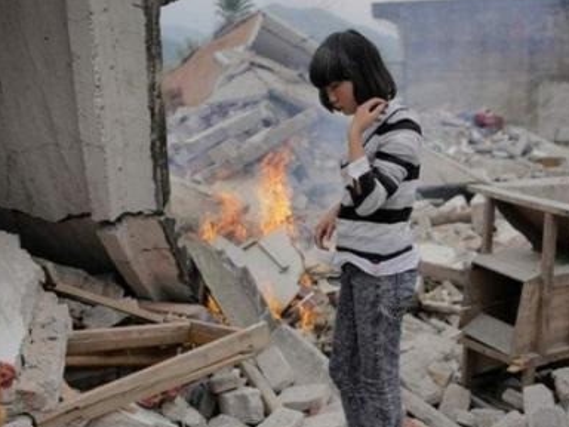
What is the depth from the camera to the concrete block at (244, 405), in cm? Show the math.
Edges: (219, 406), (265, 406)
Actual span parallel to the image plane ≈ 26.6 cm
Apparent span = 265 - 219 = 46 px
Focal length ≈ 660 px
Depth = focal length × actual span / apparent span = 660 × 26.6 / 46 = 381.7 cm
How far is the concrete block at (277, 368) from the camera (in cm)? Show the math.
Edges: (264, 349), (288, 386)
Actual span parallel to the image plane ≈ 29.2 cm
Apparent span = √((288 - 264)² + (386 - 349)²) = 44 px
Depth = focal length × actual span / apparent span = 660 × 29.2 / 44 = 438.0 cm
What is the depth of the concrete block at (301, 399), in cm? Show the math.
Edges: (278, 399), (331, 392)
Actual span parallel to the image plane ≈ 32.3 cm
Apparent span = √((331 - 278)² + (399 - 392)²) = 53 px
Depth = focal length × actual span / apparent span = 660 × 32.3 / 53 = 402.2 cm
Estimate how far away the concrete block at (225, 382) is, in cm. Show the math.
Edges: (211, 390), (246, 378)
Actual span parallel to the image plane ≈ 21.9 cm
Apparent span = √((246 - 211)² + (390 - 378)²) = 37 px
Depth = focal length × actual span / apparent span = 660 × 21.9 / 37 = 390.6 cm
